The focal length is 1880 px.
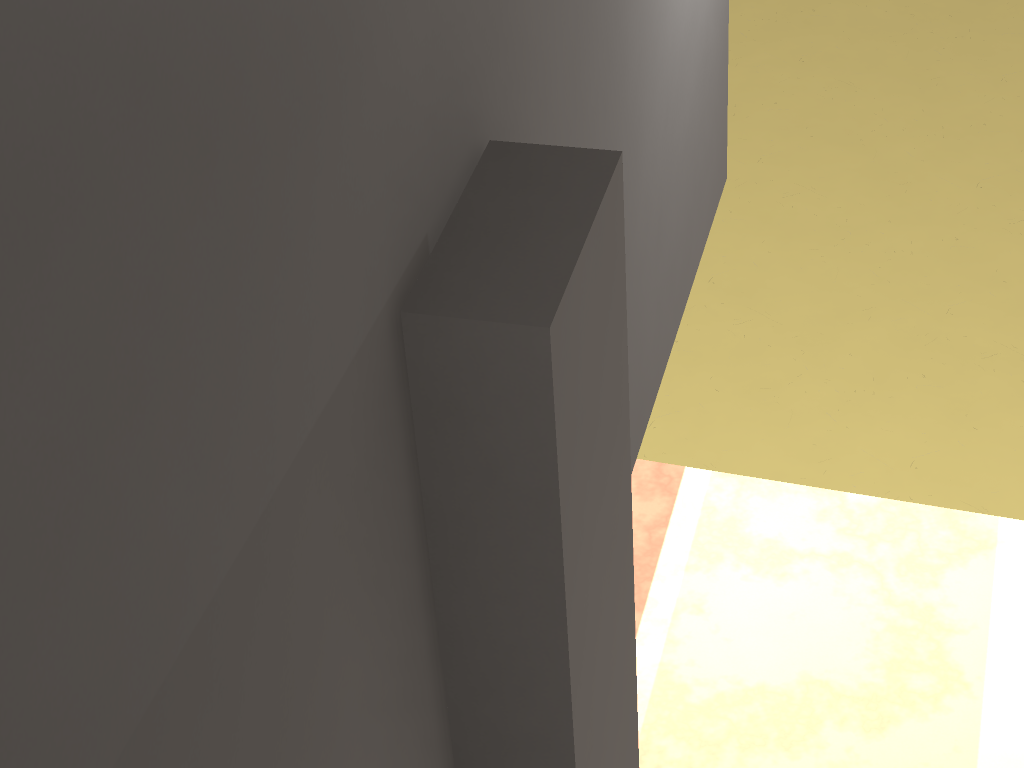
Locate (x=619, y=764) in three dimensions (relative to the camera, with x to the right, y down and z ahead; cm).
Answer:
(2.4, 8.4, 41.5)

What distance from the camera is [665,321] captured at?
1.878 ft

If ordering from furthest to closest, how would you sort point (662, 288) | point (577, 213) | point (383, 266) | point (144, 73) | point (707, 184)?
point (707, 184)
point (662, 288)
point (577, 213)
point (383, 266)
point (144, 73)

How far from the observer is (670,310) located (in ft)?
1.901

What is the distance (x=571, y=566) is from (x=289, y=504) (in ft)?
0.270

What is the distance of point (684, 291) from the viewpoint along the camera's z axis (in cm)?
60.2

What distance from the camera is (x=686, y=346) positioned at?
6.550ft

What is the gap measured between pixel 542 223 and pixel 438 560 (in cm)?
6.4

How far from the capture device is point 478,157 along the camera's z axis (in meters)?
0.346

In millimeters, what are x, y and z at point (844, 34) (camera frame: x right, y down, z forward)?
(447, -470, 2524)

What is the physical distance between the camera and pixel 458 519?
13.02 inches

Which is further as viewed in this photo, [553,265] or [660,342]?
[660,342]

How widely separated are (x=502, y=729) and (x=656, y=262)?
0.214 metres

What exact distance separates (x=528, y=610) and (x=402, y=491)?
36 millimetres

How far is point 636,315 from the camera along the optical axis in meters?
0.523

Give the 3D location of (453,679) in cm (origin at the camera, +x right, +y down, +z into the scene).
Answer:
(-1.1, 5.6, 35.7)

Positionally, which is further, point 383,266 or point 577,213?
point 577,213

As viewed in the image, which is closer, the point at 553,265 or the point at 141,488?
the point at 141,488

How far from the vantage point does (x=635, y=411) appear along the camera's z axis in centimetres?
53.9

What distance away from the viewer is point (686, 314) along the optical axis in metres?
2.042

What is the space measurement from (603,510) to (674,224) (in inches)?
8.71

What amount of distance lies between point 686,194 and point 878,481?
1269 mm

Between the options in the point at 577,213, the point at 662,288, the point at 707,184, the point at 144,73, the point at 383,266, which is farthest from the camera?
the point at 707,184
